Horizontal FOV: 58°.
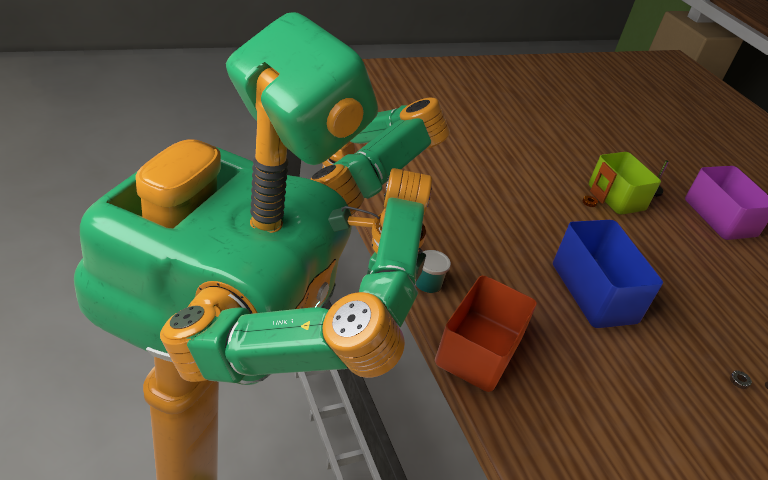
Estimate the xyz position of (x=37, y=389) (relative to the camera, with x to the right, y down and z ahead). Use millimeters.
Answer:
(-1050, 453, 2095)

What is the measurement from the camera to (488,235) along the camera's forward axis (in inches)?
68.13

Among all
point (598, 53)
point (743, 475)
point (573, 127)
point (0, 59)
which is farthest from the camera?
point (0, 59)

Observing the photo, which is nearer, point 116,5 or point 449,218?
point 449,218

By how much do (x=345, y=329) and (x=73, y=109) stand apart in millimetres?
2980

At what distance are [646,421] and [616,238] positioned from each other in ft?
1.50

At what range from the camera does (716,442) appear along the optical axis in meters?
1.35

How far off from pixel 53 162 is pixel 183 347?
247.4cm

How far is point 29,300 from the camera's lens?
234.7 cm

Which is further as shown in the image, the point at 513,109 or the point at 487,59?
the point at 487,59

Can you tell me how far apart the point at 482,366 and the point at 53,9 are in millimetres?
3173

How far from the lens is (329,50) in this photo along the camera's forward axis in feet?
2.56

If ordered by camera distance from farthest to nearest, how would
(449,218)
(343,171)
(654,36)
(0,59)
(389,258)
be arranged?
(654,36) → (0,59) → (449,218) → (343,171) → (389,258)

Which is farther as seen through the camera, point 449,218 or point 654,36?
point 654,36

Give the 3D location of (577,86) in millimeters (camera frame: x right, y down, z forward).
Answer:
(689, -547, 2464)

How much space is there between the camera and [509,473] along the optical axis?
122.4cm

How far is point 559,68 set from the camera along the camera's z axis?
255.5 centimetres

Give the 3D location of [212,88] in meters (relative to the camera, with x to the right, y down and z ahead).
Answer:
(-0.889, -0.785, 3.585)

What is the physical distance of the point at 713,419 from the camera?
1.39 m

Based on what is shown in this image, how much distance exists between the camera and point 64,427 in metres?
2.02

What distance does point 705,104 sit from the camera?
8.272 feet

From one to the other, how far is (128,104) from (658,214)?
2523 millimetres

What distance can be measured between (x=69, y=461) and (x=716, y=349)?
1715 millimetres
